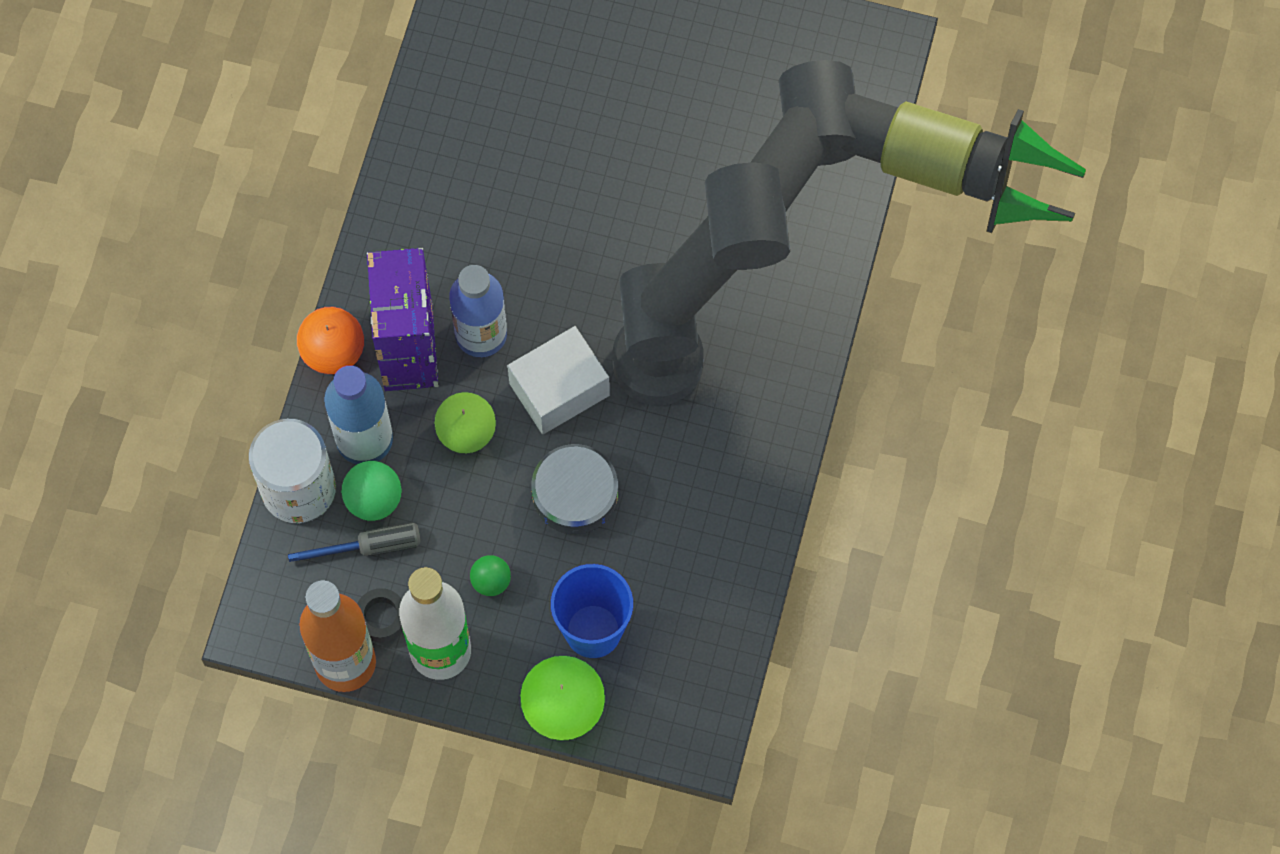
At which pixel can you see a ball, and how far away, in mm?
(490, 575), 3002 mm

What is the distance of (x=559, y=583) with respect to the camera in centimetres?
293.8

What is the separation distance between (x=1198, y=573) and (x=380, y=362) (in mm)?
1303

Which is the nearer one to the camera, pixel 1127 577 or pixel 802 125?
pixel 802 125

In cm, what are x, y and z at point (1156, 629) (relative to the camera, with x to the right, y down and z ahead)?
(64.3, 25.2, 385.7)

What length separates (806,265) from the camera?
3.151 metres

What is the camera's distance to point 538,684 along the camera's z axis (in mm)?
2937

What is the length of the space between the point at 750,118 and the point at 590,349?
325 millimetres

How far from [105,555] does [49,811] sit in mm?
330

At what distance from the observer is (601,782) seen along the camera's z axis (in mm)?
3793

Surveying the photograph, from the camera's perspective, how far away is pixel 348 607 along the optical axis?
2.859 m

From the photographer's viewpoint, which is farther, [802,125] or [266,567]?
[266,567]

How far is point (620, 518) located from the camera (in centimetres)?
306.3

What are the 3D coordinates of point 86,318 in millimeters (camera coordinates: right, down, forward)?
(-713, -140, 3991)

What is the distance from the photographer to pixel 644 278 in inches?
116.40

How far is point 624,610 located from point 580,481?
14.6cm

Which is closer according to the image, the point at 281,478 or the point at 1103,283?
the point at 281,478

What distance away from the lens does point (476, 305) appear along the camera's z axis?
3007 millimetres
